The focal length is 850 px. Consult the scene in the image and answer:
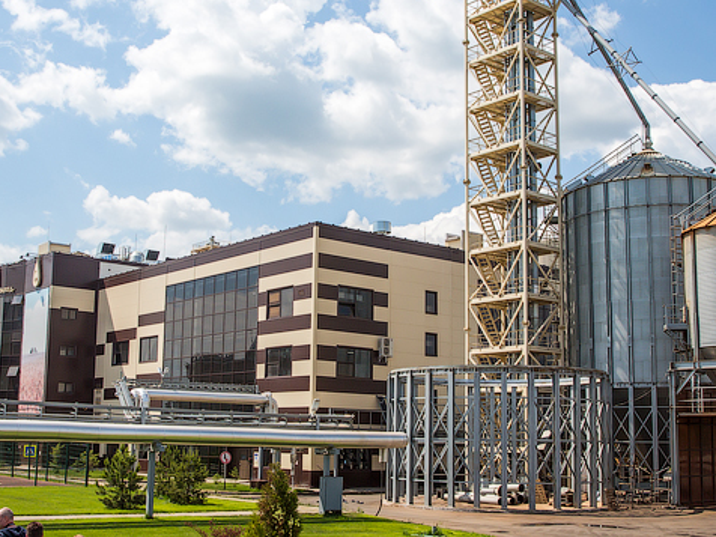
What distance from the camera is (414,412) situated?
4182 cm

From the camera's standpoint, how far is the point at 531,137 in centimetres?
5130

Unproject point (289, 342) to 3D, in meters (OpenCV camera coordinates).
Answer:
(-4.54, 4.90, 55.97)

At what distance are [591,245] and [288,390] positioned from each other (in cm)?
2126

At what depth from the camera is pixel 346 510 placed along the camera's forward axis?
124ft

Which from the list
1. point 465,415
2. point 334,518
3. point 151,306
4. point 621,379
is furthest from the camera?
point 151,306

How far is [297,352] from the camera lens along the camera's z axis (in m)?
55.2

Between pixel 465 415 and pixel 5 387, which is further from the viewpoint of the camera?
pixel 5 387

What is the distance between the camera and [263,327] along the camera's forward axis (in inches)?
2295

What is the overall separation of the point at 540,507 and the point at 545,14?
98.0 ft

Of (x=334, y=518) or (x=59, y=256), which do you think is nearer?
(x=334, y=518)

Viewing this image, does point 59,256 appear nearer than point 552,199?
No

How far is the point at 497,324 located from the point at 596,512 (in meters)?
16.1

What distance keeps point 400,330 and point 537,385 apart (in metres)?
18.3

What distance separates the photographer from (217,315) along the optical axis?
206 ft

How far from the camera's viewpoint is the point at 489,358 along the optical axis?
5264 centimetres

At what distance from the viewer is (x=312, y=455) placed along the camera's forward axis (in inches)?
2096

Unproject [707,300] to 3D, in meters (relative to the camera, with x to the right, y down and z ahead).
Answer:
(17.80, 1.64, 43.54)

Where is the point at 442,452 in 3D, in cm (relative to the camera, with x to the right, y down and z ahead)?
(427, 926, 4252)

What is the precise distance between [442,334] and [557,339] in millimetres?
11471

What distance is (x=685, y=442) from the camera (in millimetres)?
44413

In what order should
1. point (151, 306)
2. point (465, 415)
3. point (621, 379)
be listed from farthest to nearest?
point (151, 306), point (621, 379), point (465, 415)

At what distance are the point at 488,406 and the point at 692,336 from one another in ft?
37.5
